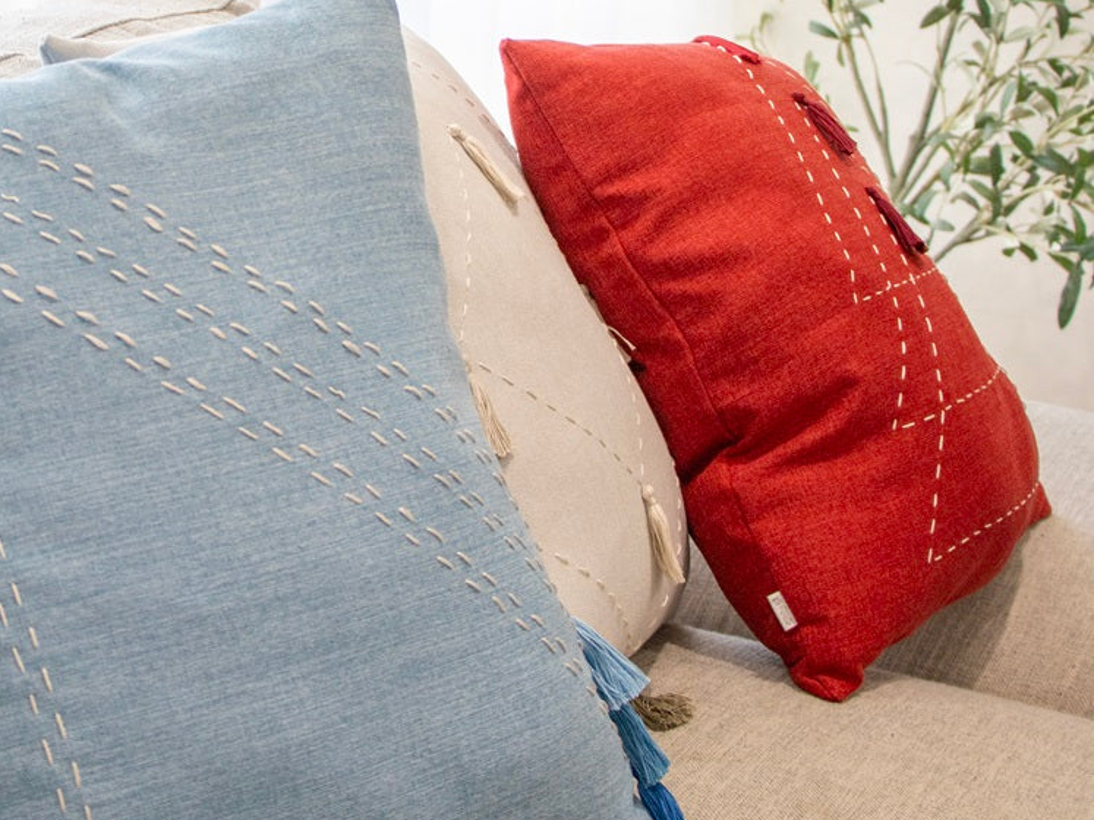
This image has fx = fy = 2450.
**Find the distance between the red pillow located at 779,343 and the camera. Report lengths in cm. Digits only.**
153.3

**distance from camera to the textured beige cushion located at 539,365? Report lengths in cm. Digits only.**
144.0

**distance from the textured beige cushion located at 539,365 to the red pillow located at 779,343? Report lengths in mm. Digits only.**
179

